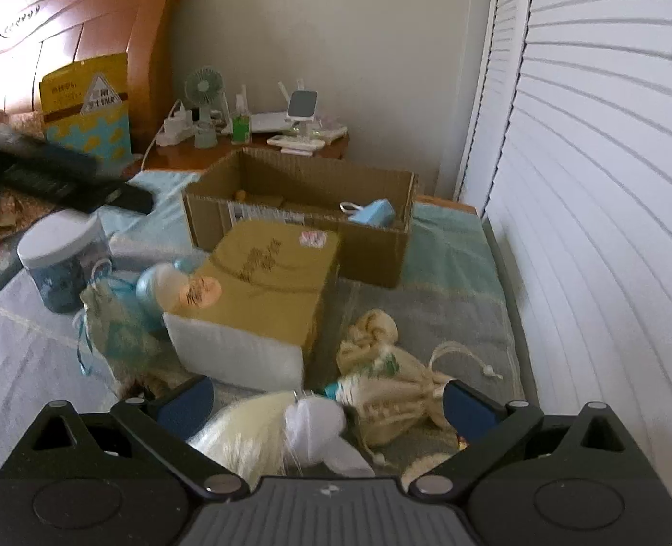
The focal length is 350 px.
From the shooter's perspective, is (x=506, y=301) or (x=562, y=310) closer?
(x=562, y=310)

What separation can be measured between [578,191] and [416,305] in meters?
0.178

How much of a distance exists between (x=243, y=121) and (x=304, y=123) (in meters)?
0.153

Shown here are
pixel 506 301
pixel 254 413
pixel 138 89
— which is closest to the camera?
pixel 254 413

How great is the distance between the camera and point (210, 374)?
0.237m

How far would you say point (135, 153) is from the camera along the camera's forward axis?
2.882ft

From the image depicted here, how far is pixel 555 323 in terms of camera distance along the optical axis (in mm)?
254

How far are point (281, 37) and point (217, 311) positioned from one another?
0.946m

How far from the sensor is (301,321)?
0.216 meters

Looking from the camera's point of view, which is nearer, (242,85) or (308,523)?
(308,523)

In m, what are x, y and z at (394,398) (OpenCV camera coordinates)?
(0.035, 0.075, 0.202)

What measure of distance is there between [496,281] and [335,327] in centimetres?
19.0

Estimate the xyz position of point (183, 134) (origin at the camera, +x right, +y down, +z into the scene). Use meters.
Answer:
(-0.410, -0.382, 0.861)

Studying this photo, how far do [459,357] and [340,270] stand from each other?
13.6 cm

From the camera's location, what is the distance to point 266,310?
0.220 meters

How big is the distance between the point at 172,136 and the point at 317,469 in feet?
3.007

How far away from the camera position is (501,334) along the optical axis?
292 millimetres

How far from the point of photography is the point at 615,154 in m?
0.186

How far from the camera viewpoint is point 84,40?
753 millimetres

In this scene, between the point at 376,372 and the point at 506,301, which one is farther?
the point at 506,301

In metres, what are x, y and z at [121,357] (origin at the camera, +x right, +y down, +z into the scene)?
(-0.162, 0.061, 0.230)

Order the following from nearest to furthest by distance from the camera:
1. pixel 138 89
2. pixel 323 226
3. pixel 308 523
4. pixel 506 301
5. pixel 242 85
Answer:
pixel 308 523 < pixel 323 226 < pixel 506 301 < pixel 138 89 < pixel 242 85

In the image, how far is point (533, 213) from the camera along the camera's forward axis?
13.27 inches
